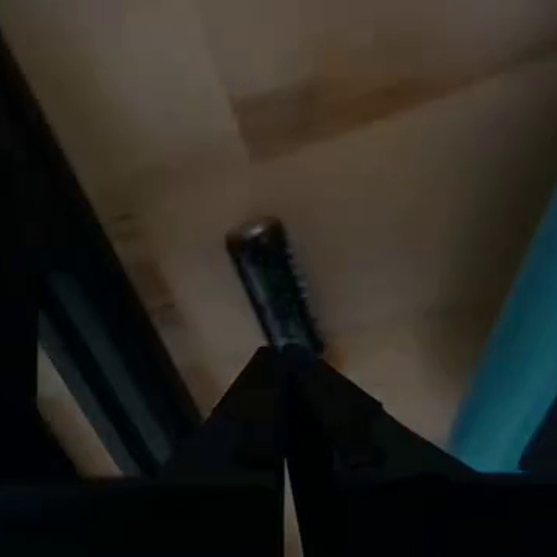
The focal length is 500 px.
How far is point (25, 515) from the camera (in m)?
0.035
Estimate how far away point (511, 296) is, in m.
0.101
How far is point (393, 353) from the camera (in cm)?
13.3
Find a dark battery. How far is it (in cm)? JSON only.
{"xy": [269, 287], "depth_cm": 12.8}
